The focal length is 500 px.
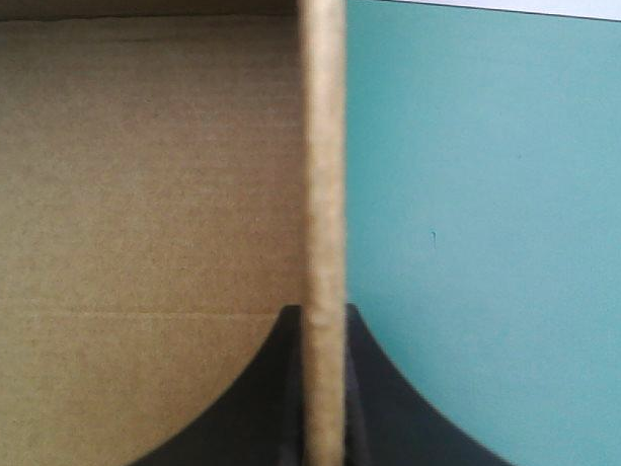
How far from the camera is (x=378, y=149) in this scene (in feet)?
1.319

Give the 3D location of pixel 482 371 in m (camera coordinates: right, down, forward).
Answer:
(0.110, 0.088, 0.327)

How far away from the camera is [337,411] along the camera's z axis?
0.074 m

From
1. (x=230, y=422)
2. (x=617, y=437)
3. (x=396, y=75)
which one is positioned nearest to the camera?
(x=230, y=422)

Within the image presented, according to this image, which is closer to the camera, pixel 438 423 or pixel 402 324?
pixel 438 423

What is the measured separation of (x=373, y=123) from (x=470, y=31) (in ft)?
0.400

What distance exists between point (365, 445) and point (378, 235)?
0.310 metres

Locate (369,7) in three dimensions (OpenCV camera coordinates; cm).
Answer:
(5.5, -21.2, 46.3)

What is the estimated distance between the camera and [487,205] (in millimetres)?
367

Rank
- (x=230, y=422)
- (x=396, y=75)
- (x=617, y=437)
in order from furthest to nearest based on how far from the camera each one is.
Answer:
(x=396, y=75) > (x=617, y=437) > (x=230, y=422)

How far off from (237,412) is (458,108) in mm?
374

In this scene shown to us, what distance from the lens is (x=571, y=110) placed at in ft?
1.257

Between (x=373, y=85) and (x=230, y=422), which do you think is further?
(x=373, y=85)

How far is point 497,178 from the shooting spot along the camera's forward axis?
37.4 cm

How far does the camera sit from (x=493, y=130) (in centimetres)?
38.9

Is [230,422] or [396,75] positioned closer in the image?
[230,422]

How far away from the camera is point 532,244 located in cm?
35.1

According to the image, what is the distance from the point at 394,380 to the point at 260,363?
24mm

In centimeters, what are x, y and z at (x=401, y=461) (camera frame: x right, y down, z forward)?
(1.1, 2.8, 6.3)

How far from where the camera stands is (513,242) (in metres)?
0.354

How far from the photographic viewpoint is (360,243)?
37.3 cm

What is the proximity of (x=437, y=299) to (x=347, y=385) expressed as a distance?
277mm

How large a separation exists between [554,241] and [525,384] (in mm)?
100
